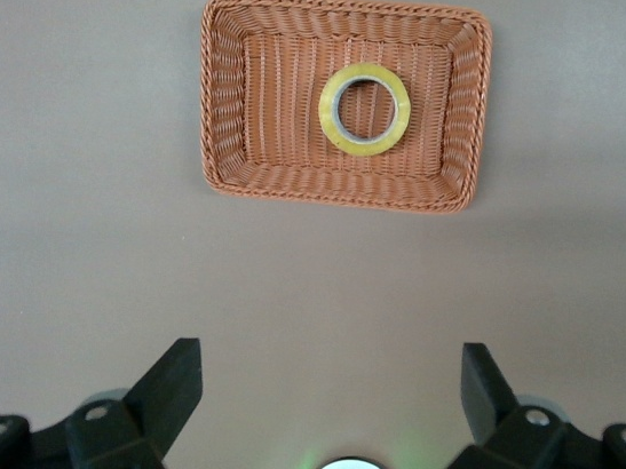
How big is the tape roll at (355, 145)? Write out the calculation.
Actual size ≈ 11.1 cm
Edge pixels: (364, 63), (364, 154)
Size in pixels = 154 − 63 = 91 px
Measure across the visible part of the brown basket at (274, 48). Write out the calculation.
Actual size ≈ 34.4 cm
Edge pixels: (202, 92), (484, 112)
Size in pixels = √((484 − 202)² + (112 − 92)²) = 283 px
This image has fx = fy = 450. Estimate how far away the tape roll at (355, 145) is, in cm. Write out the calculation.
Depth = focal length × actual size ÷ size in pixels = 450 × 11.1 ÷ 91 = 54.9 cm
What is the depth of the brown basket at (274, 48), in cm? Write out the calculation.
Depth = focal length × actual size ÷ size in pixels = 450 × 34.4 ÷ 283 = 54.7 cm
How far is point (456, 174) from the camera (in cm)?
57.2
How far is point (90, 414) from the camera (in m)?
0.105
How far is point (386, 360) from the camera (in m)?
0.669
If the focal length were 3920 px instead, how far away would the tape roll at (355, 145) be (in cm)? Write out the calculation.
Depth = focal length × actual size ÷ size in pixels = 3920 × 11.1 ÷ 91 = 478.2 cm
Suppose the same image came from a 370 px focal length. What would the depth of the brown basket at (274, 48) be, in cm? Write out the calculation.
Depth = focal length × actual size ÷ size in pixels = 370 × 34.4 ÷ 283 = 45.0 cm
